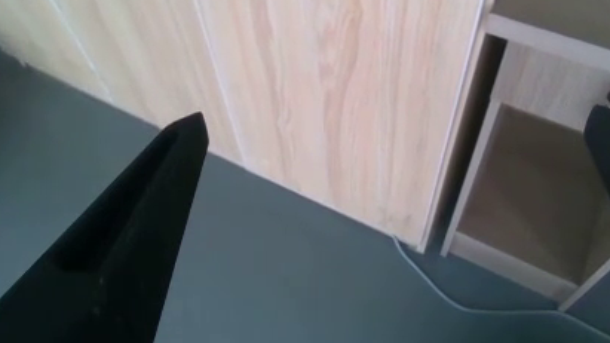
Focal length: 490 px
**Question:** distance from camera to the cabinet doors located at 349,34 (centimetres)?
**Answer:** Seen from the camera, the cabinet doors located at 349,34 lies at a depth of 67.5 cm.

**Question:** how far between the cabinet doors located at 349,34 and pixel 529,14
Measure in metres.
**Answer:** The distance of the cabinet doors located at 349,34 from pixel 529,14 is about 0.246 m.

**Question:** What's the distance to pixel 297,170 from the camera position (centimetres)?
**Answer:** The z-distance from the camera to pixel 297,170 is 105.4 cm.

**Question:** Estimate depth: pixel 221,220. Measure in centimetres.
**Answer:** Looking through the camera, pixel 221,220 is about 123.8 cm away.

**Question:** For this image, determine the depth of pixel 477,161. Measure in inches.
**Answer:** From the lens, pixel 477,161 is about 31.2 in away.

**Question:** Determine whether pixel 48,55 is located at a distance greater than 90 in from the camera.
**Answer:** no

